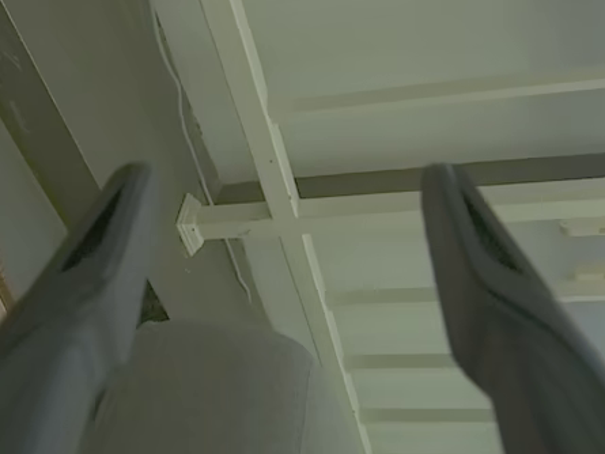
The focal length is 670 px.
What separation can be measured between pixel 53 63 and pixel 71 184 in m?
0.15

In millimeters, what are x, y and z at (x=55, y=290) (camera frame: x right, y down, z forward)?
(-31, 8, 84)

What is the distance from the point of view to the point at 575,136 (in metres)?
1.16

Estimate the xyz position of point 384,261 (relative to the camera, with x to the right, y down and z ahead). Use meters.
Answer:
(0.150, 0.062, 1.269)

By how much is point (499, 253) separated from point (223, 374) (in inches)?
25.82

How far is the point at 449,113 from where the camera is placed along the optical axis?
3.763 ft

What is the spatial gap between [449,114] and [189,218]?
478mm

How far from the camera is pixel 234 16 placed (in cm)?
74.8

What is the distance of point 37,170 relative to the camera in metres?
0.77

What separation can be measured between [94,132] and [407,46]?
53.9 centimetres

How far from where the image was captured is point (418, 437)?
1.43m

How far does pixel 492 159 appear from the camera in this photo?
121.1cm

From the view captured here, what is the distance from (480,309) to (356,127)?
1114mm

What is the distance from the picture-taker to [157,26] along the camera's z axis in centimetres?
99.0

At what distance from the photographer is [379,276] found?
4.227ft

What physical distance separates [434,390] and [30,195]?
85.6 cm

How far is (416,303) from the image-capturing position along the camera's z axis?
3.687 feet

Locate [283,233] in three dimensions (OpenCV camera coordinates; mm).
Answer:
(-30, 7, 1010)
